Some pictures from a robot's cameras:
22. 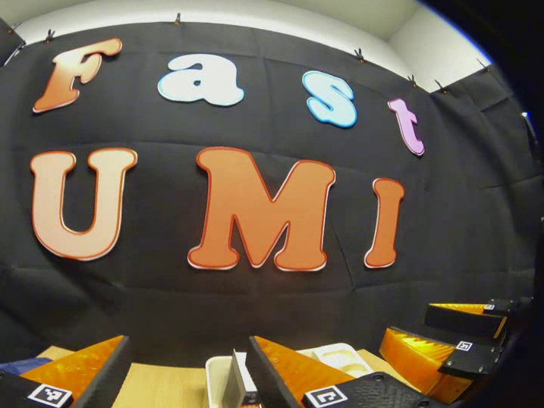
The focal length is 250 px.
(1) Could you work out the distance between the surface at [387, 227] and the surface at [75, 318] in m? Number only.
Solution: 1.003
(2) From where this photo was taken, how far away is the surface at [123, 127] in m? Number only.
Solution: 0.507
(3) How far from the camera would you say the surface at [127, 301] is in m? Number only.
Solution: 0.489
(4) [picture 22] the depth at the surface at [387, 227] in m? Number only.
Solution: 0.722
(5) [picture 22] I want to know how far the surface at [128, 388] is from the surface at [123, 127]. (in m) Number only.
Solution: 0.808
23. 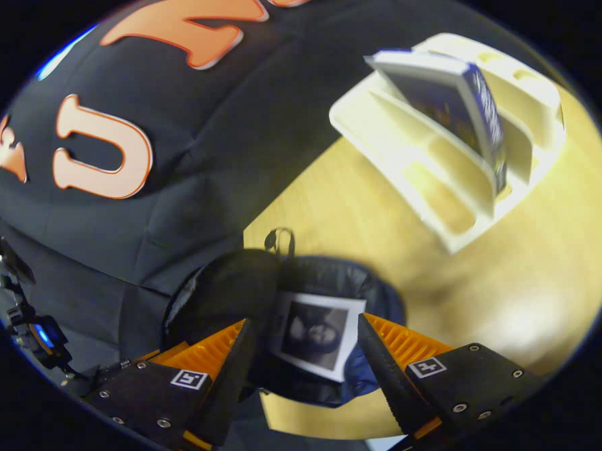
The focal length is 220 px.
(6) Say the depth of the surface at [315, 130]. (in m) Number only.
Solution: 0.484
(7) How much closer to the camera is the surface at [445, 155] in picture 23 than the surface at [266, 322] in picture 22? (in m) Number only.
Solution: 0.313
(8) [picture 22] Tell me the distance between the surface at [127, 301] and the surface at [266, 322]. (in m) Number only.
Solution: 0.393
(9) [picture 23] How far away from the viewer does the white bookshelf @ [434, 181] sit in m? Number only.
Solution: 0.314
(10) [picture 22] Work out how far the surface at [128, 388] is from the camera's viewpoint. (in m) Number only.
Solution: 0.376
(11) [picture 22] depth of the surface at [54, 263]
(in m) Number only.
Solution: 0.427
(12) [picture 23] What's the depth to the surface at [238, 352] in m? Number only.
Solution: 0.099
